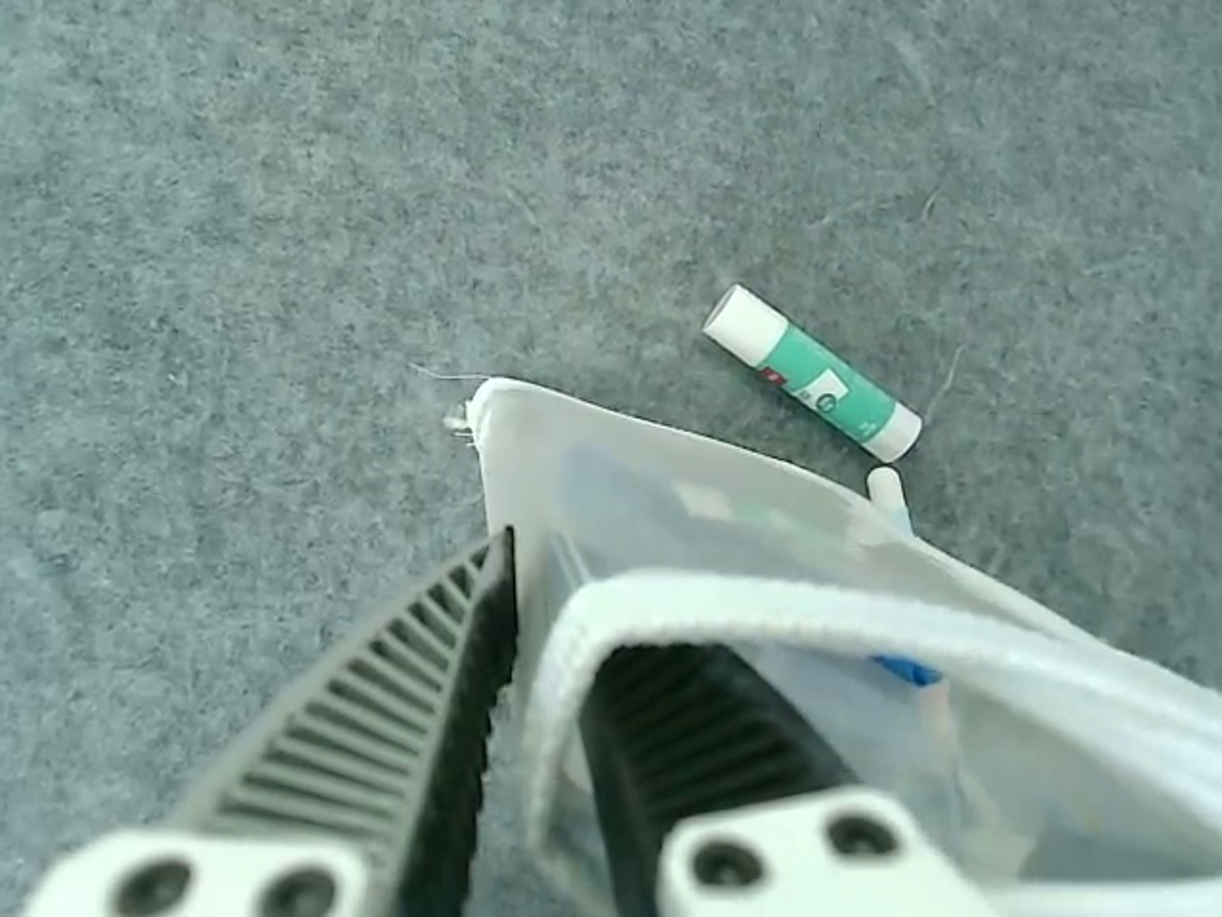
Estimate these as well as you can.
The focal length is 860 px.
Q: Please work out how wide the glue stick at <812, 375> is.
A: Roughly 1.8 cm.
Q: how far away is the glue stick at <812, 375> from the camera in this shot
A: Looks like 27.2 cm.
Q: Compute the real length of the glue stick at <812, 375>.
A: Somewhere around 8.1 cm.
